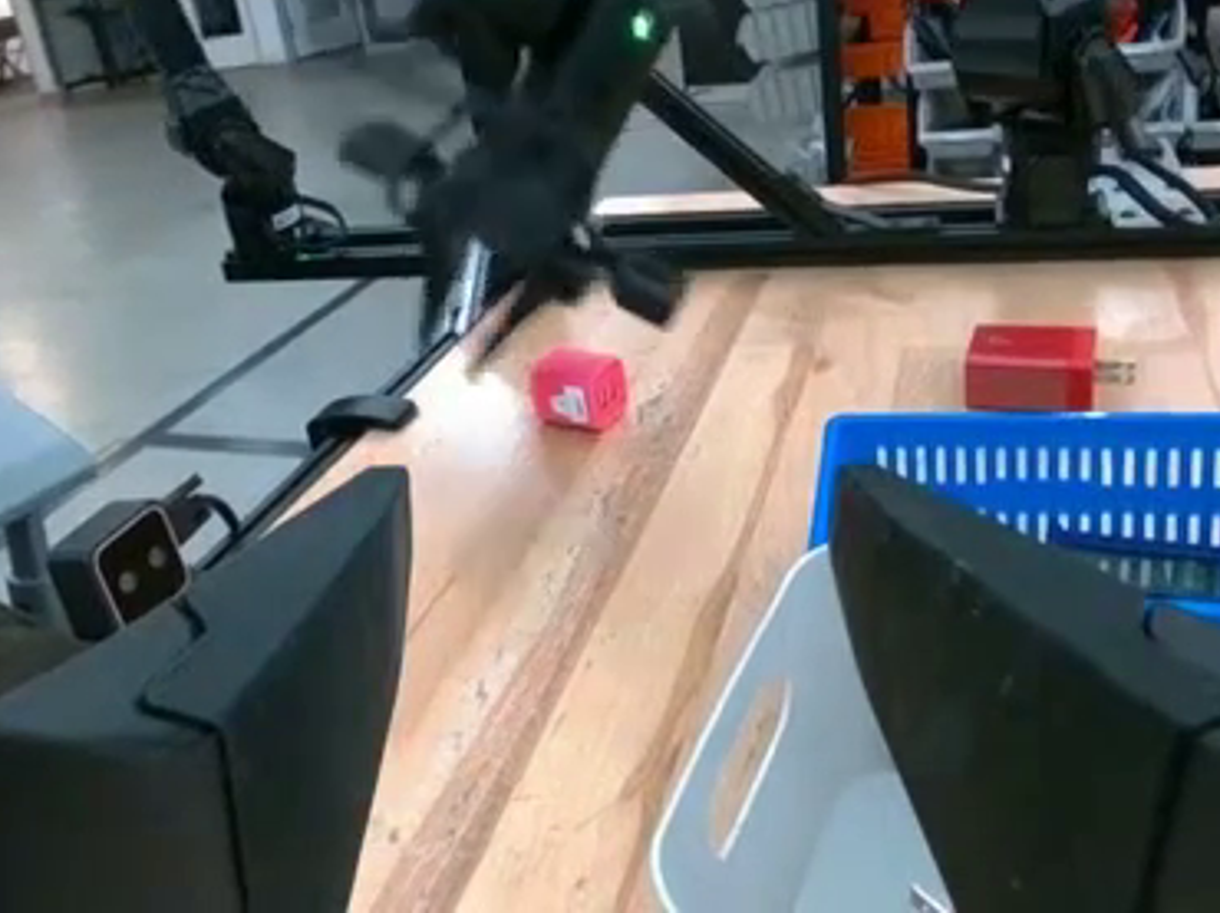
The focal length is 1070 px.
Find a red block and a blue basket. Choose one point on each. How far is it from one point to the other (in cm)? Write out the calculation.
Red block: at (581, 380), depth ≈ 53.6 cm
Blue basket: at (1205, 489), depth ≈ 36.1 cm
Difference across the image ≈ 20.5 cm
Depth difference = 53.6 - 36.1 = 17.5 cm
Total distance = √(difference across the image² + depth difference²) = √(20.5² + 17.5²) = 27.0 cm
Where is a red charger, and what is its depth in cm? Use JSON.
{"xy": [1033, 370], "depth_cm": 47.6}
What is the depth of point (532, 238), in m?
0.486
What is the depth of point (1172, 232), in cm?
61.3
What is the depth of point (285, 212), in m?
0.886
